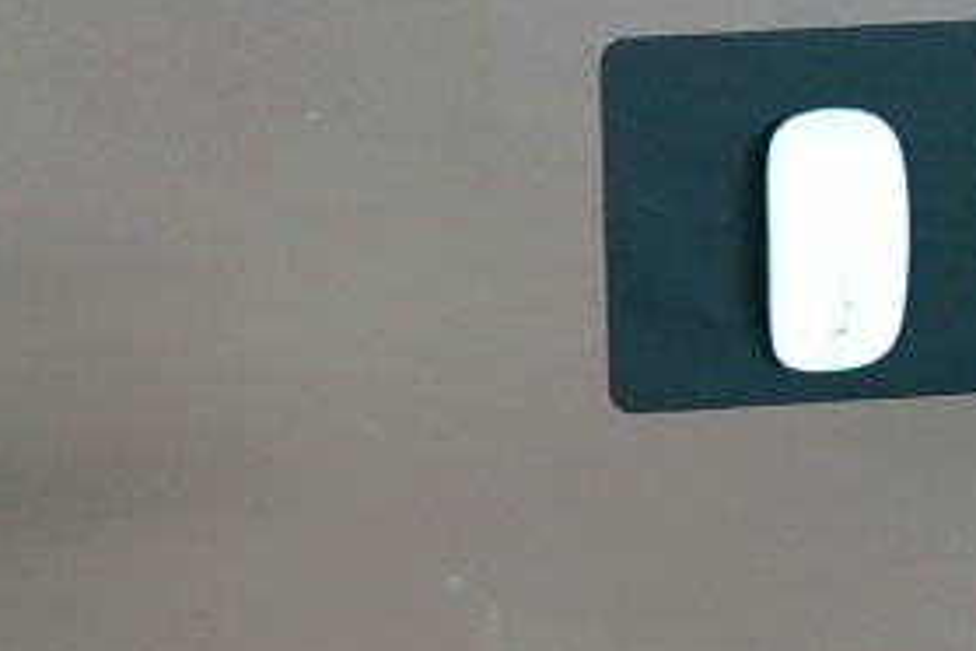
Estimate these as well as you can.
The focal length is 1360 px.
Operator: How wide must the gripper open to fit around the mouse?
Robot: Approximately 2.3 inches
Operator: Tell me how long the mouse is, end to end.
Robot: Approximately 4.4 inches
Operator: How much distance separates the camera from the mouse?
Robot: Approximately 22.3 inches
